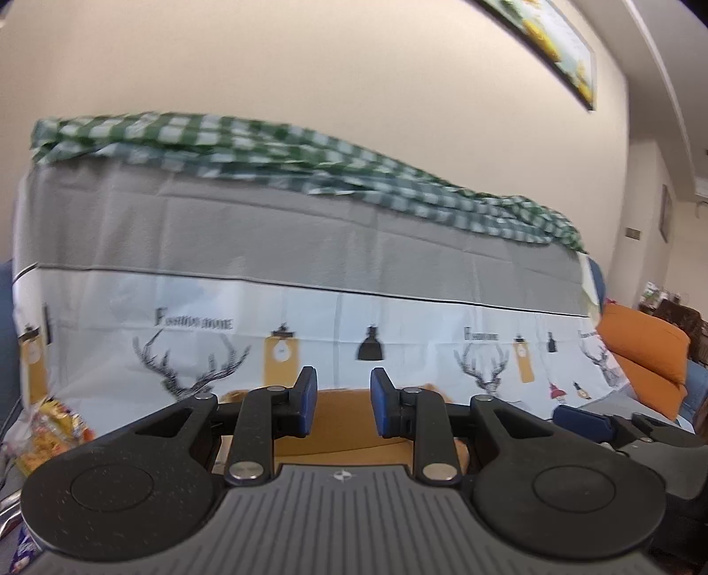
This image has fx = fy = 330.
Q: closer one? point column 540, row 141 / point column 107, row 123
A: Point column 107, row 123, by the look of it.
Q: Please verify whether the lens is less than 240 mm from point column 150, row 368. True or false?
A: false
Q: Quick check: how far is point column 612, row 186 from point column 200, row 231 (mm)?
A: Somewhere around 2037 mm.
